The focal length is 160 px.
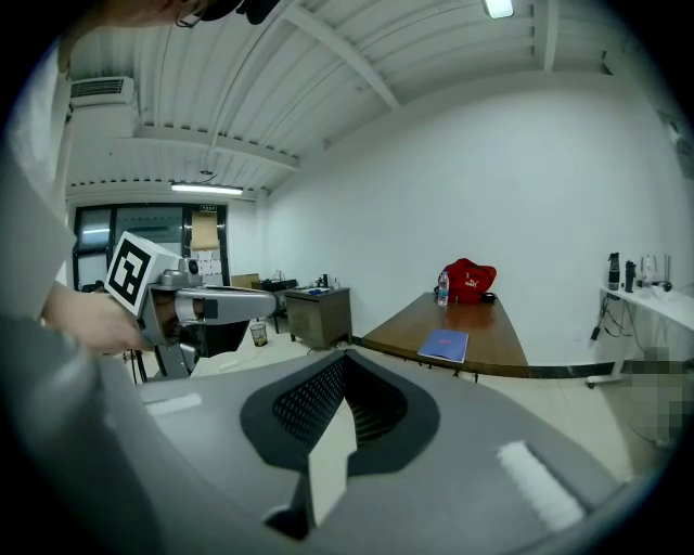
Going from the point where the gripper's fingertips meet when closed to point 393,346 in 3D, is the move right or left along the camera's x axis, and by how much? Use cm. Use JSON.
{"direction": "right", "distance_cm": 17.7}

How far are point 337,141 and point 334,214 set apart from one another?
3.431 feet

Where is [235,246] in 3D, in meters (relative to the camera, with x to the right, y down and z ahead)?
(-2.466, -0.609, 3.199)

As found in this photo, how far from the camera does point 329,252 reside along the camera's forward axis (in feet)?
7.048

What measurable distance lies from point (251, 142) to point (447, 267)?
292.0 centimetres

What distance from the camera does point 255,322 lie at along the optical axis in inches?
121.16

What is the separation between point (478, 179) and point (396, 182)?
74.2 centimetres

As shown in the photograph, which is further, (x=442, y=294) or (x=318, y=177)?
(x=318, y=177)

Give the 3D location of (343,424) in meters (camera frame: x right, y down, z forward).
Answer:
(-0.031, 1.087, 0.941)

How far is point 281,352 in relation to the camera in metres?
1.909

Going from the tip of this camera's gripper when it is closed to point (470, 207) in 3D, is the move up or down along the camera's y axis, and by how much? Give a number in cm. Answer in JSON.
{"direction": "up", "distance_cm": 58.0}

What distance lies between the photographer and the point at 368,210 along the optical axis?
1.701 metres

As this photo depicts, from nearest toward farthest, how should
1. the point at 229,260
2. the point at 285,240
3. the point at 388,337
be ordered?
1. the point at 388,337
2. the point at 285,240
3. the point at 229,260

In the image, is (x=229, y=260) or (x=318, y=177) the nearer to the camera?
(x=318, y=177)

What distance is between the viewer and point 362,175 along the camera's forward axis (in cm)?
168.9

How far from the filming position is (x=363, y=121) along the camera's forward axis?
5.174 feet

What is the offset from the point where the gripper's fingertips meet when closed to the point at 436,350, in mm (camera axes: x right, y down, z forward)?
(305, 204, 376)

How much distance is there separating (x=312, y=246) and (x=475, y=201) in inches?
79.46

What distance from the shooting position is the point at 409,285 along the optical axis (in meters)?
1.490

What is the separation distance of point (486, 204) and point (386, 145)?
1.148 meters

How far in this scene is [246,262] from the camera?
3374mm

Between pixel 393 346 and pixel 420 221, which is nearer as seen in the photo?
pixel 393 346

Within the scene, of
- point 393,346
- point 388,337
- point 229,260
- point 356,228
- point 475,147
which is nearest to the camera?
point 393,346

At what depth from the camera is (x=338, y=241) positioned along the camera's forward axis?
6.624 feet

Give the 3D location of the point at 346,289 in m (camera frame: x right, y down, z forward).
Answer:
(-0.013, 0.189, 1.939)

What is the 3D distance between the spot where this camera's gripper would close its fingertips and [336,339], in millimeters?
1894

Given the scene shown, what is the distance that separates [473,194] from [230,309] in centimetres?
157.2
